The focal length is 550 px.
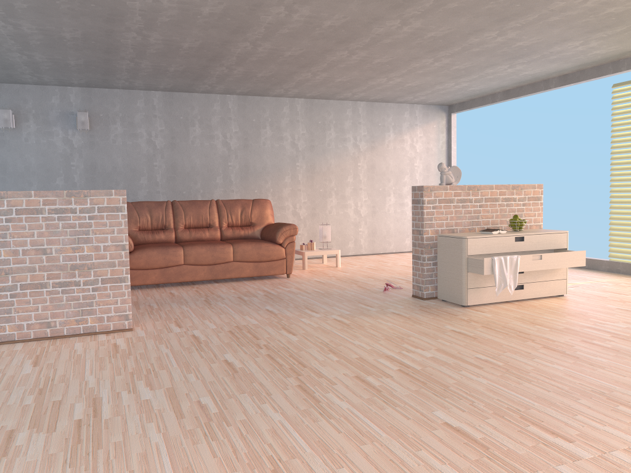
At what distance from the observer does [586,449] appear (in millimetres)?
2078

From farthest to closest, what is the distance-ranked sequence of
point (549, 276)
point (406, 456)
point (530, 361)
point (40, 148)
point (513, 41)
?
point (40, 148) > point (513, 41) > point (549, 276) > point (530, 361) > point (406, 456)

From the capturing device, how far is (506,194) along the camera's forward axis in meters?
5.34

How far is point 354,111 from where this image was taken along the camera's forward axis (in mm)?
8677

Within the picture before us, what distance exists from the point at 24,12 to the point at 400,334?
3811 millimetres

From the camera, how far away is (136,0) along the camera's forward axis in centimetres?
410

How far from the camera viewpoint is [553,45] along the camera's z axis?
561 centimetres

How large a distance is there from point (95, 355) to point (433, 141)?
710 cm

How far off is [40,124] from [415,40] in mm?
4850

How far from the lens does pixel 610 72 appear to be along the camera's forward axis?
252 inches

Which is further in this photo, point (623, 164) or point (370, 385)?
point (623, 164)

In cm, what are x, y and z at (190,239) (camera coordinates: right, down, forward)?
(-153, 4, 669)

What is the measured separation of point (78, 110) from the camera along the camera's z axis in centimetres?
703

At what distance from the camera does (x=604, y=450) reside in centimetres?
207

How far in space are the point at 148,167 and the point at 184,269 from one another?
7.04 feet

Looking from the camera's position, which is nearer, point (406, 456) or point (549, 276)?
point (406, 456)

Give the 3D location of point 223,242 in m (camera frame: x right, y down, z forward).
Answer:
(-1.09, 0.07, 6.53)

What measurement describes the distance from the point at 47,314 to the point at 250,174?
458 centimetres

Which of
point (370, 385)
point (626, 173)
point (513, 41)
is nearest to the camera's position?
point (370, 385)

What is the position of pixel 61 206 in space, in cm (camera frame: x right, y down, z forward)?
(-180, -21, 387)

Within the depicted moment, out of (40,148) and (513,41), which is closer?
(513,41)

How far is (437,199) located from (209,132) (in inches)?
159

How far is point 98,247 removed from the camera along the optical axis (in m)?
3.98
